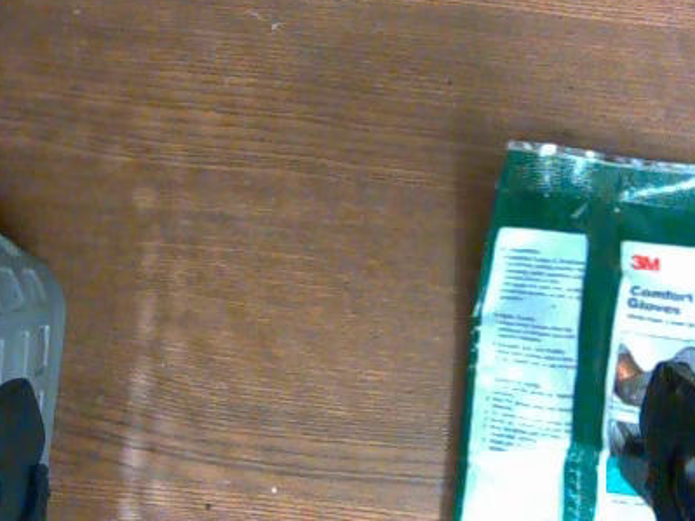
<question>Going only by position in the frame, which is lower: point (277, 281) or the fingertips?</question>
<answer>In the frame, the fingertips appear lower than point (277, 281).</answer>
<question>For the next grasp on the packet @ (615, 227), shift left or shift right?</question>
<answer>Right, I think.</answer>
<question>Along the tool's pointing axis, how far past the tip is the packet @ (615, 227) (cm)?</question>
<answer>Close to 19.3 cm.</answer>
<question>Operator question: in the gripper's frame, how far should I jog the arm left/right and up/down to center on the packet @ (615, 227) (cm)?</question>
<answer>Go 15.3 cm right and 6.8 cm down.</answer>
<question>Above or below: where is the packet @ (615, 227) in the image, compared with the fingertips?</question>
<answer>In the image, the packet @ (615, 227) is above the fingertips.</answer>
